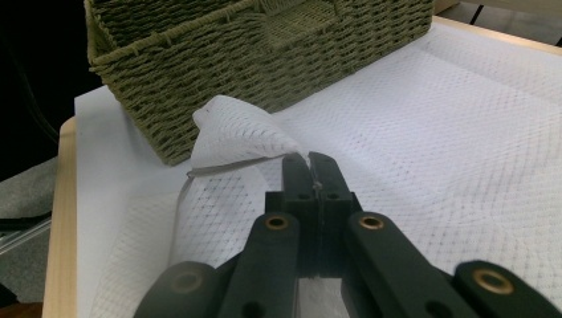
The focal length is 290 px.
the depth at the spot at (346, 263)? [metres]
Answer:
roughly 0.083 metres
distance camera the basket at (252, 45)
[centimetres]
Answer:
roughly 27.5 centimetres
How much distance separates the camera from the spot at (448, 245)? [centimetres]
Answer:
roughly 19.1 centimetres
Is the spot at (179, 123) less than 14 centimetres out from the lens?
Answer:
no
